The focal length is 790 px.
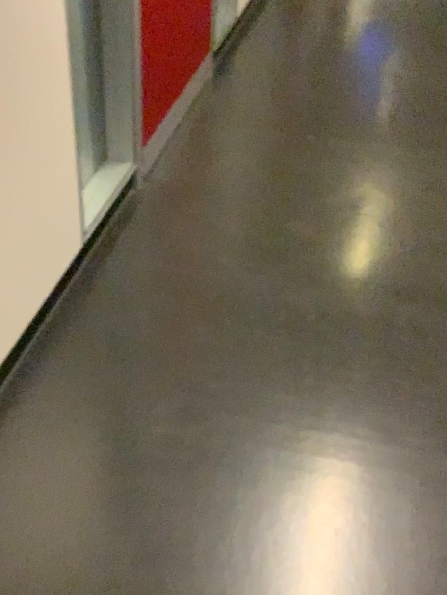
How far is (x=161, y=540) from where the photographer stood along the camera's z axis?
4.54 feet

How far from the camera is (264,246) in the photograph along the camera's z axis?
2.20m

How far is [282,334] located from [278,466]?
42 cm

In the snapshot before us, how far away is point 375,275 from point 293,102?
47.0 inches

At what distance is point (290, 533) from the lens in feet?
4.63

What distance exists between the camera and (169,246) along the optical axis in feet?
7.17

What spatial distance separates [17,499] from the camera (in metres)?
1.44

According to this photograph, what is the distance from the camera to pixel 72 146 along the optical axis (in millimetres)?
1906

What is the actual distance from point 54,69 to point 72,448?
2.62 ft

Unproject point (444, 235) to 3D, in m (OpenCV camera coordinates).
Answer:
(0.63, -0.18, 2.29)

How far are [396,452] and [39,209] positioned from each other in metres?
0.91

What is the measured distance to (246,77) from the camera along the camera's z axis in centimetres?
327

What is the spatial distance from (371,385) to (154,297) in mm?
584

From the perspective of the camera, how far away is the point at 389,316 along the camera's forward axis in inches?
77.2

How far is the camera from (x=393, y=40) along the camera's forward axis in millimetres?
3742

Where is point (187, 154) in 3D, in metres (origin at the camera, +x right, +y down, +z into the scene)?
(-0.12, -0.48, 2.68)

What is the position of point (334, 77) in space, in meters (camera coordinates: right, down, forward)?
(0.46, -0.91, 3.31)
